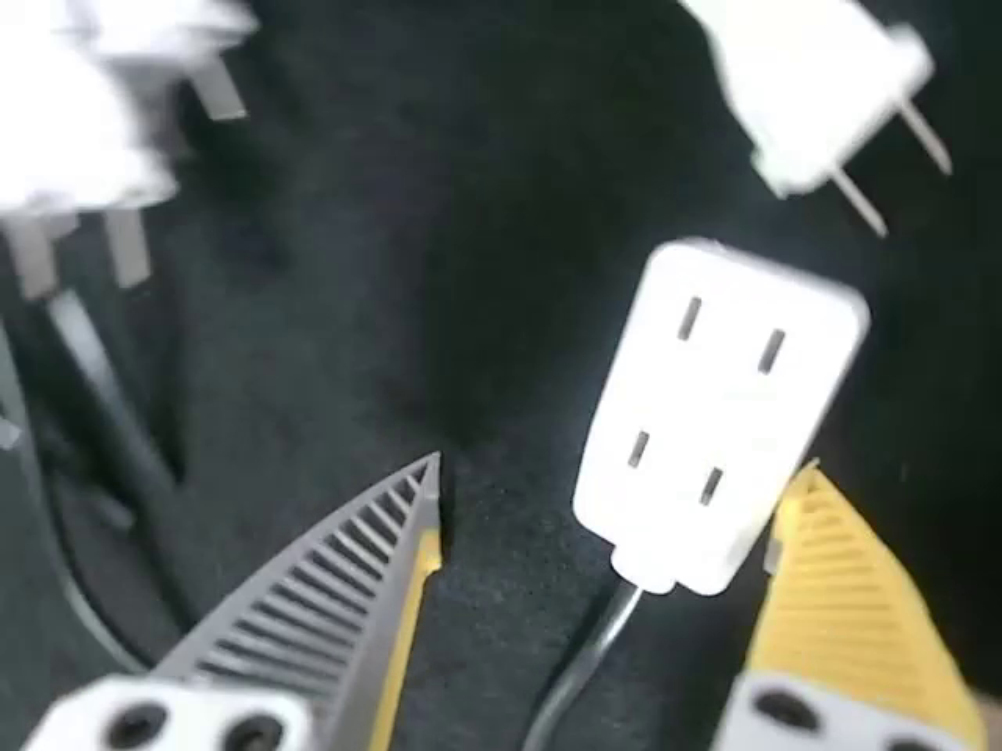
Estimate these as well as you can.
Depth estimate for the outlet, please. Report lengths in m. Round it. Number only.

0.12

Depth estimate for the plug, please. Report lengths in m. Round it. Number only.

0.11

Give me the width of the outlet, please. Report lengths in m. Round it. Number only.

0.03

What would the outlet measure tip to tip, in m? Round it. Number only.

0.06

